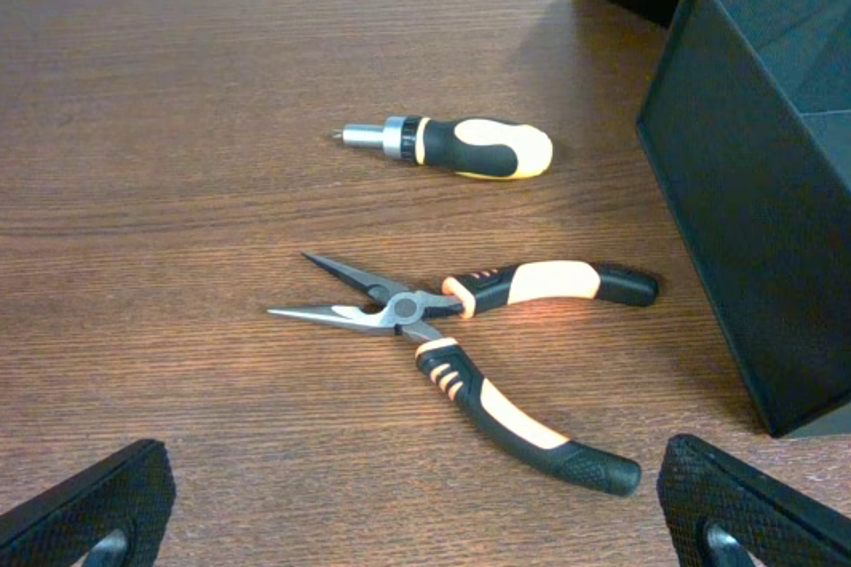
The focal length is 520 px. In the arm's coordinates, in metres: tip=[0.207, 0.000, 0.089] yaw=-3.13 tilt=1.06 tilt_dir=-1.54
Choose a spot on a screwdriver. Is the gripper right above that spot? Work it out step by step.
Screwdriver: pixel (487, 147)
Where the gripper would land: (427, 545)
Error right in the image ≈ 0.031 m
Error up in the image ≈ 0.171 m
Image right, in the arm's axes = (cos(yaw), sin(yaw)) = (cos(-3.13), sin(-3.13)) = (-1.000, -0.012)
Image up, in the arm's axes = (-sin(yaw), cos(yaw)) = (0.012, -1.000)
Move = error right × image right + error up × image up = 0.031 × (-1.000, -0.012) + 0.171 × (0.012, -1.000) = (-0.029, -0.171) m
New position = tip + move = (0.207, 0.000) + (-0.029, -0.171) = (0.178, -0.171) m
Length of the move = √((-0.029)² + (-0.171)²) = 0.173 m
Lined up (within 0.02 m)? 0.173 ≥ 0.02, so no
